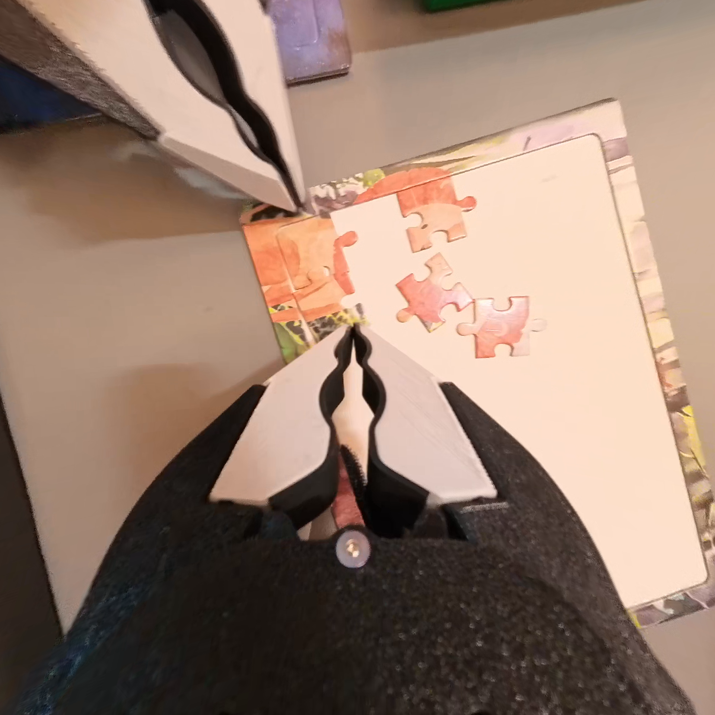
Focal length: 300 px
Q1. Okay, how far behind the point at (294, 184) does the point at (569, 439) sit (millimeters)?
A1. 33 mm.

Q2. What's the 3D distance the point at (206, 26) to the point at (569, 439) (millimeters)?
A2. 245 mm.

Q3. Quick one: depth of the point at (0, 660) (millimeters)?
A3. 153 mm.

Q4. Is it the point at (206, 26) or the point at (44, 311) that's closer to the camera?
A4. The point at (206, 26).

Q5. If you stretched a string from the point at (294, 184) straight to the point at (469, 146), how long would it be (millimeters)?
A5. 102 mm.

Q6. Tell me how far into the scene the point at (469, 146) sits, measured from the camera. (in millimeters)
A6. 166 mm.

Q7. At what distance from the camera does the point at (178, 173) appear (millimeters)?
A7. 162 mm.

